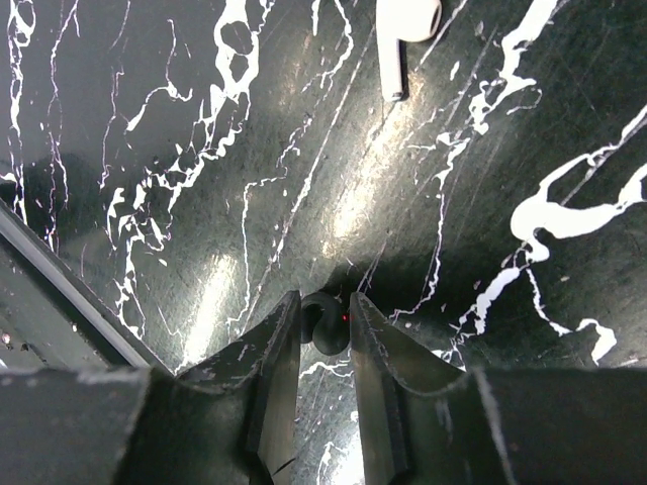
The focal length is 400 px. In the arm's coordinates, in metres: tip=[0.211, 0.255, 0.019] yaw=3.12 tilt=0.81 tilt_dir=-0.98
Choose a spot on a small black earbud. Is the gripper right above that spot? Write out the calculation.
Small black earbud: at (330, 323)
Where the gripper would land: (329, 294)
Offset right in the picture ≈ 0.003 m
Offset up in the picture ≈ -0.010 m
Picture right, in the arm's axes = (cos(yaw), sin(yaw)) = (cos(3.12), sin(3.12)) = (-1.000, 0.022)
Picture up, in the arm's axes = (-sin(yaw), cos(yaw)) = (-0.022, -1.000)
Move = offset right * picture right + offset up * picture up = 0.003 * (-1.000, 0.022) + (-0.010) * (-0.022, -1.000) = (-0.003, 0.010) m
New position = tip + move = (0.211, 0.255) + (-0.003, 0.010) = (0.208, 0.265) m
Length of the move = sqrt((-0.003)^2 + 0.010^2) = 0.010 m
Lined up (within 0.02 m)? 0.010 < 0.02, so yes
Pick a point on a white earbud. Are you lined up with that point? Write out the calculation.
White earbud: at (404, 25)
Where the gripper would land: (329, 294)
Offset right in the picture ≈ 0.030 m
Offset up in the picture ≈ 0.089 m
Picture right, in the arm's axes = (cos(yaw), sin(yaw)) = (cos(3.12), sin(3.12)) = (-1.000, 0.022)
Picture up, in the arm's axes = (-sin(yaw), cos(yaw)) = (-0.022, -1.000)
Move = offset right * picture right + offset up * picture up = 0.030 * (-1.000, 0.022) + 0.089 * (-0.022, -1.000) = (-0.032, -0.088) m
New position = tip + move = (0.211, 0.255) + (-0.032, -0.088) = (0.179, 0.167) m
Length of the move = sqrt((-0.032)^2 + (-0.088)^2) = 0.094 m
Lined up (within 0.02 m)? 0.094 >= 0.02, so no
